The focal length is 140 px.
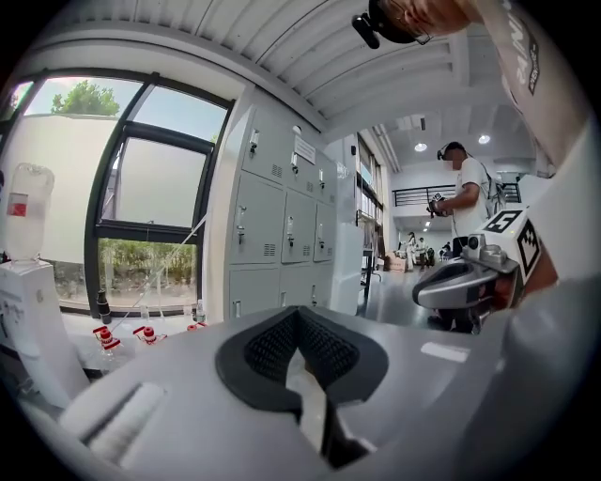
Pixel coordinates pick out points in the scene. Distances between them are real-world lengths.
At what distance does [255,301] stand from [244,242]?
0.309 metres

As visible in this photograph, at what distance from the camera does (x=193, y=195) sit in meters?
1.049

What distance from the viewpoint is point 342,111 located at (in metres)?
1.583

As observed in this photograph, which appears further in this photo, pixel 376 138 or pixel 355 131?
pixel 376 138

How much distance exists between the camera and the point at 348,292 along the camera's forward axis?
4.331 feet

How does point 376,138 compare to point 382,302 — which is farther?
point 376,138

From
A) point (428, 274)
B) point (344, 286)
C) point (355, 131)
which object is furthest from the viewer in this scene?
point (355, 131)

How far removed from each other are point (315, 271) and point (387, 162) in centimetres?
693.3

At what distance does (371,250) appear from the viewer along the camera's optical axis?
7.152 feet

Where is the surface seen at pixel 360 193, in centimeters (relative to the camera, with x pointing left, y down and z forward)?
(-166.5, -128.3, 364.8)

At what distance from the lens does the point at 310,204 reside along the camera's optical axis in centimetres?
97.5

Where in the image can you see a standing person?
(465, 197)

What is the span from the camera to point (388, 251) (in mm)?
5065

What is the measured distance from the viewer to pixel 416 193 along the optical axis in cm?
528.1

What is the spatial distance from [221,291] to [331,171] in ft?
3.989

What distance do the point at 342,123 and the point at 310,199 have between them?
1567 mm

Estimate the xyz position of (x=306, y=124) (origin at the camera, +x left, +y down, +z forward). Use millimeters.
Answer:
(-93, -1559, 1616)

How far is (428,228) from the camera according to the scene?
4947 millimetres
